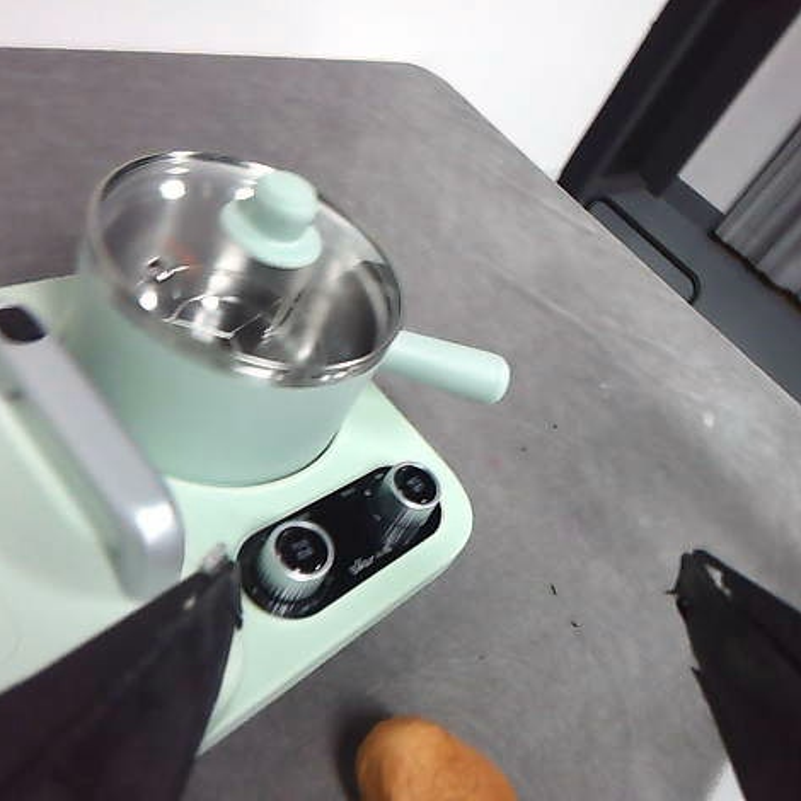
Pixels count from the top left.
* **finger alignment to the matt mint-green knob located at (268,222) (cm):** left 9.2, then up 1.9
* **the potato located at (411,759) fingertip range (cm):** 28.7
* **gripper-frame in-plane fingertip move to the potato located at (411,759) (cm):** left 2.5, then down 22.2
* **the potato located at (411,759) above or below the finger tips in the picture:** below
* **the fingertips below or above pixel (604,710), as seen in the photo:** above
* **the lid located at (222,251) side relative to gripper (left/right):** left
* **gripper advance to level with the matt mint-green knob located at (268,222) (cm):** 26.4
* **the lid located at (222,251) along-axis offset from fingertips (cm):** 26.8
